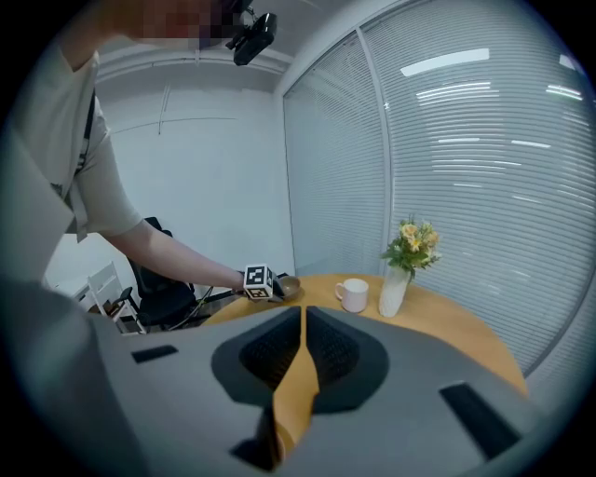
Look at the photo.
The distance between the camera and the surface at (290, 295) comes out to 1.6 ft.
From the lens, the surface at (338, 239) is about 3.5 ft away.
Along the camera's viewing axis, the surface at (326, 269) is 4.1 ft out.
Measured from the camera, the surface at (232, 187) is 4.4 ft away.
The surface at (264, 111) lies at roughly 4.4 ft from the camera.
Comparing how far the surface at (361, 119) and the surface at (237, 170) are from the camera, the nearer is the surface at (361, 119).
